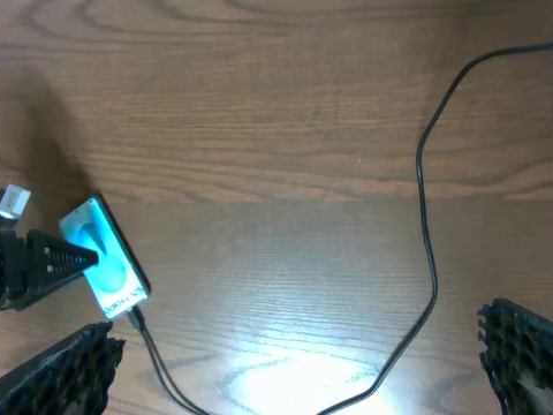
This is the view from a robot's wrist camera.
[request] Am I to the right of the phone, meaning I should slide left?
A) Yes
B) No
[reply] A
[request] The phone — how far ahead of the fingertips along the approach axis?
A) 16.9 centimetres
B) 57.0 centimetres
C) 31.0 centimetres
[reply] C
